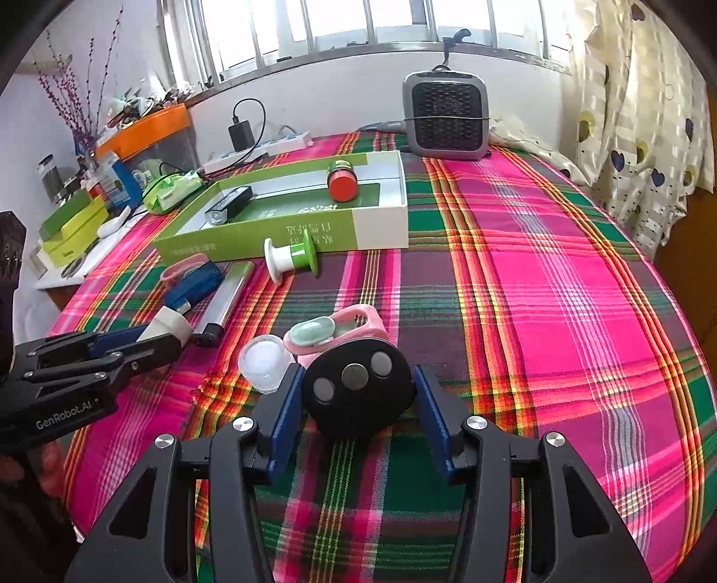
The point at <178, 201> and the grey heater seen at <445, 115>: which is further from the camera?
the point at <178, 201>
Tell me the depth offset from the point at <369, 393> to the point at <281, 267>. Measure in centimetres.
~7.1 centimeters
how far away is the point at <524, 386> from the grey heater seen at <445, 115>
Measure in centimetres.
~33.4 centimeters
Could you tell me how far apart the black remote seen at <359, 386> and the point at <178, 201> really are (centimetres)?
~44.1 centimeters
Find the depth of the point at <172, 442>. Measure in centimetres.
~6.1 centimeters
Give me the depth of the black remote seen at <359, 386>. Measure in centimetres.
~10.7 centimeters
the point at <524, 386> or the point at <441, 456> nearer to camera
the point at <441, 456>
